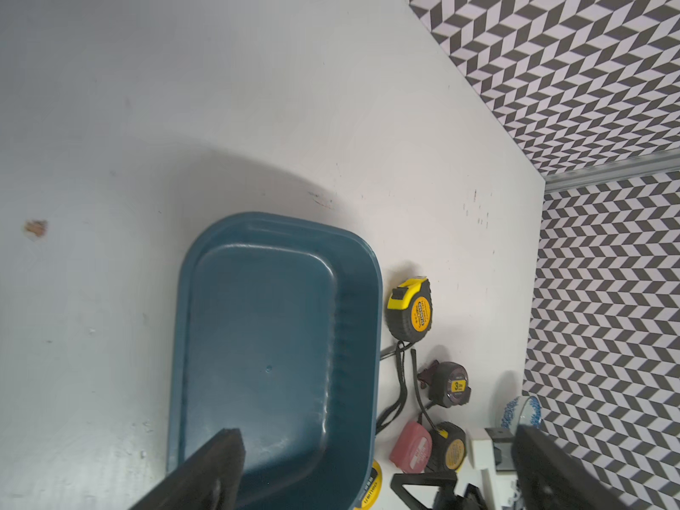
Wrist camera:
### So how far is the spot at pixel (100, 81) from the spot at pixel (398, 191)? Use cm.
32.0 cm.

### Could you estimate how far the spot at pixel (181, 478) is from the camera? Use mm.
71 mm.

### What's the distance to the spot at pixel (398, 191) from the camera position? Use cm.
41.0 cm.

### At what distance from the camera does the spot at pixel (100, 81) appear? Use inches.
8.5 in.

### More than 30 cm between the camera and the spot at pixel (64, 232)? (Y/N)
N.

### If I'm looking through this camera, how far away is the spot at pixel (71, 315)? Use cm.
20.0 cm.

